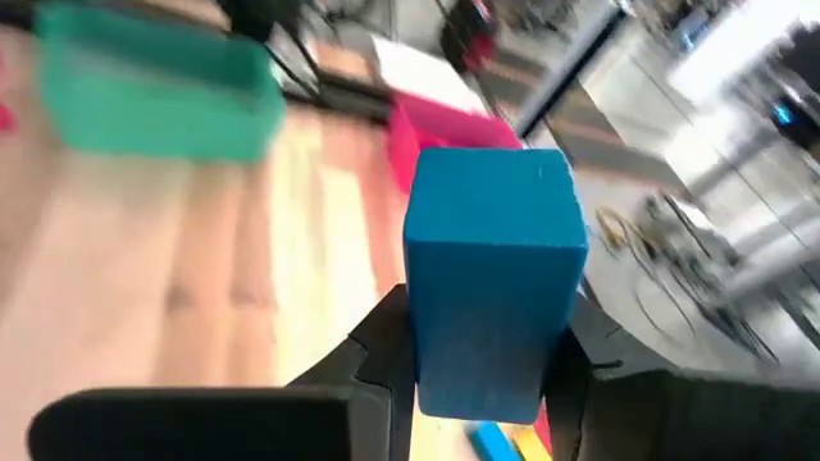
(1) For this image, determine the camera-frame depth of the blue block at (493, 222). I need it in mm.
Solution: Approximately 71 mm.
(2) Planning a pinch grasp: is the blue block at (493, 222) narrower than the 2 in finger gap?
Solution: Yes
